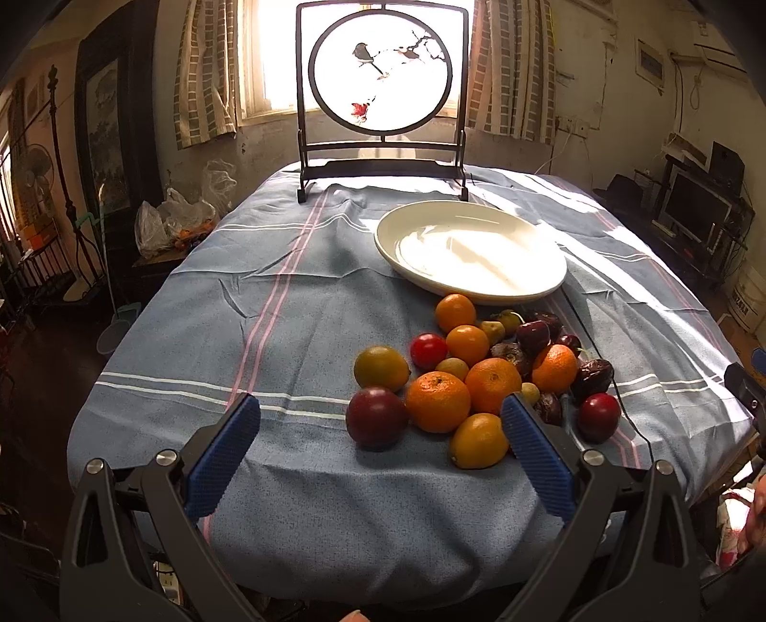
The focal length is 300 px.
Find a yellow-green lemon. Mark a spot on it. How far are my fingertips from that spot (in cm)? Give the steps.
Where the fingertips would meet: at (379, 390), depth ≈ 13.1 cm
Yellow-green lemon: at (382, 367), depth ≈ 21.0 cm
Forward = object depth - fingertip depth = 21.0 - 13.1 = 7.9 cm
Right of the fingertips ≈ 0.2 cm
Down from the fingertips ≈ 0.4 cm
Straight-line distance = √(forward² + right² + down²) = √(7.9² + 0.2² + 0.4²) = 7.9 cm
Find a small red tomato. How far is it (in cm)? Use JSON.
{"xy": [429, 350], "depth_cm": 23.4}
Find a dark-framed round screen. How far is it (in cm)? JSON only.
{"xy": [381, 77], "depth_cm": 45.7}
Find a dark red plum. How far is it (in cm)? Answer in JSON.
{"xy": [377, 417], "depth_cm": 17.6}
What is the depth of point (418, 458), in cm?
18.1
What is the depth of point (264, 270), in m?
0.357
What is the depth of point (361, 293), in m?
0.314
